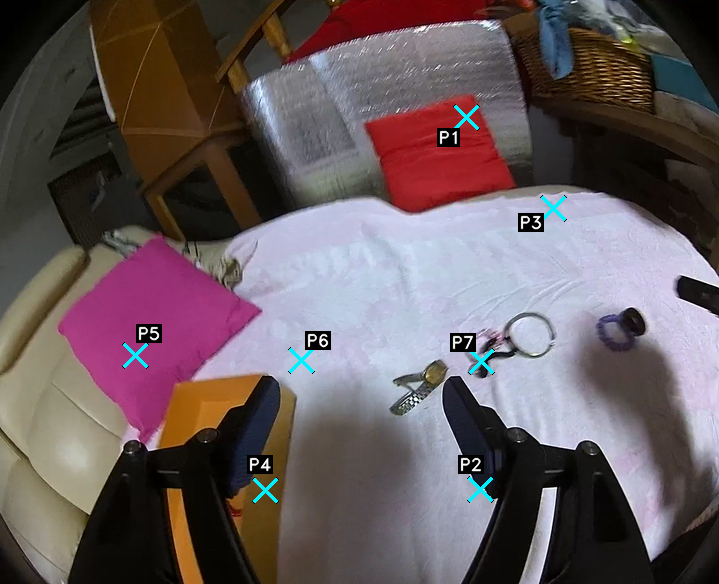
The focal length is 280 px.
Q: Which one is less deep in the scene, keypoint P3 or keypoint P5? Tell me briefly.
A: Keypoint P5 is in front.
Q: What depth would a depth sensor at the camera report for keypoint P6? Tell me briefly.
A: Depth: 401 mm.
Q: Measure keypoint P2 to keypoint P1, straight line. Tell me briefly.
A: Around 980 mm, point to point.
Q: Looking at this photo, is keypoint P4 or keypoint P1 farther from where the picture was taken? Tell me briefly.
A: Keypoint P1 lies farther out.
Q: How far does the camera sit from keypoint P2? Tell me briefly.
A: 193 mm from the camera.
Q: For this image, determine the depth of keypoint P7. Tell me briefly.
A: About 290 mm.
